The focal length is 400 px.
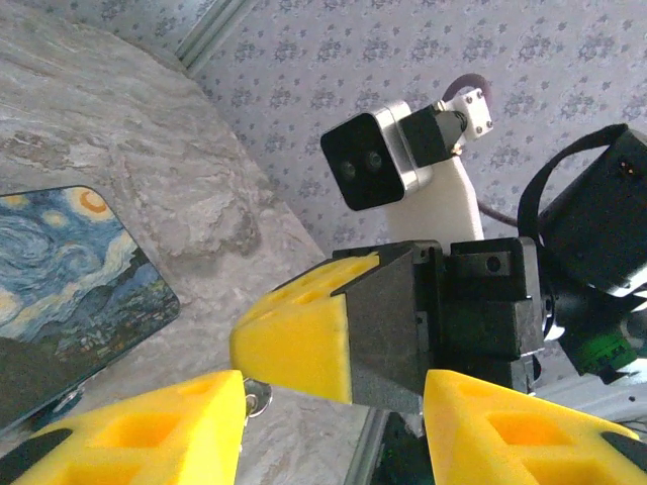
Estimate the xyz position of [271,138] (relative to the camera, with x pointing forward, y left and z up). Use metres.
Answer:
(0.787, 0.099, 0.206)

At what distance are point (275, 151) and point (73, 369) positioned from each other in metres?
0.617

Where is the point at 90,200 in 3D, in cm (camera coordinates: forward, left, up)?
(30.7, 18.0, 3.3)

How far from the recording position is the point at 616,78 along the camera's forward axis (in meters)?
0.560

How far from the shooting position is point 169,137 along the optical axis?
585 millimetres

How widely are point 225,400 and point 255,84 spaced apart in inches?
30.94

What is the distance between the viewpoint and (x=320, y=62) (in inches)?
28.60

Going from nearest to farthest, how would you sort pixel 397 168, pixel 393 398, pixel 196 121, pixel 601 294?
pixel 393 398 → pixel 397 168 → pixel 601 294 → pixel 196 121

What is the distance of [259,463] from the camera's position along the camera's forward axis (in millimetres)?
382

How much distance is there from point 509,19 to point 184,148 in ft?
1.728

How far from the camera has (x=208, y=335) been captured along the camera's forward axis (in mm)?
426

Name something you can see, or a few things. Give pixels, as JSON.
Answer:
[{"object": "padlock", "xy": [259, 398]}]

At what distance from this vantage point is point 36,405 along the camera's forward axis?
207 millimetres

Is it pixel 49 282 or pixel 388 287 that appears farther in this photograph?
pixel 49 282

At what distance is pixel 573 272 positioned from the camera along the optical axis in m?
0.166

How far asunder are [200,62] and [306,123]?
0.852ft

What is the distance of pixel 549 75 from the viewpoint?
585mm

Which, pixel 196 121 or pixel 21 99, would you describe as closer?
pixel 21 99
